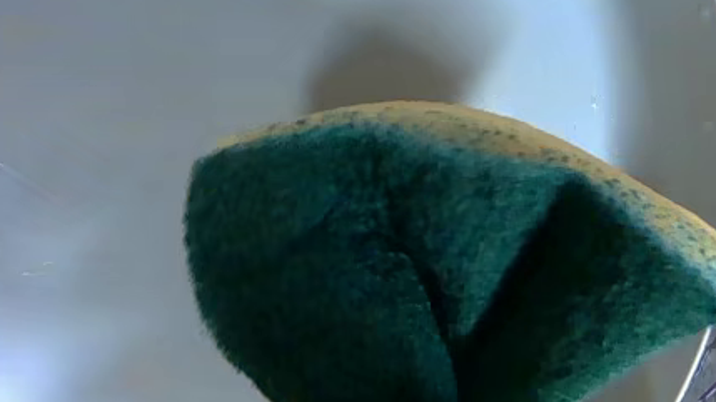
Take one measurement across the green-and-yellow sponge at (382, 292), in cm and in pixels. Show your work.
True size ≈ 5.8 cm
Edges: (251, 378), (591, 157)
Apparent size = sqrt((591 - 251)^2 + (378 - 157)^2) = 406 px
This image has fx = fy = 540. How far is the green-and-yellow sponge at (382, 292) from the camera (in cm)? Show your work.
Distance from the camera = focal length * true size / apparent size = 540 * 5.8 / 406 = 7.7 cm
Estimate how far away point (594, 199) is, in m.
0.07
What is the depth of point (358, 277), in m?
0.08
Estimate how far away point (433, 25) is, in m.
0.11
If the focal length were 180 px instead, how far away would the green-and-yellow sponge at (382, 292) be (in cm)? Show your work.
Distance from the camera = focal length * true size / apparent size = 180 * 5.8 / 406 = 2.6 cm
